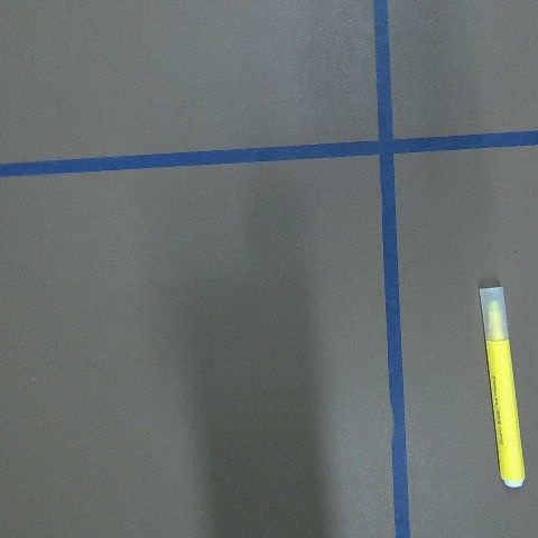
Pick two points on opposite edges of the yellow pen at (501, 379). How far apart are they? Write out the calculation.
Real size ≈ 13.7 cm
Endpoints: (490, 287), (514, 488)
Size in pixels = √((514 - 490)² + (488 - 287)²) = 202 px
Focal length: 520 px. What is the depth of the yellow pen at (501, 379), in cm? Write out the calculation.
Depth = focal length · real size / size in pixels = 520 · 13.7 / 202 = 35.3 cm
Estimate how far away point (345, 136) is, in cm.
37.1
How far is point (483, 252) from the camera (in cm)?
36.4
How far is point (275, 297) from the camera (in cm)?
37.4
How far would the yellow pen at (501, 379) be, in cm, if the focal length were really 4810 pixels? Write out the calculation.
Depth = focal length · real size / size in pixels = 4810 · 13.7 / 202 = 326.2 cm
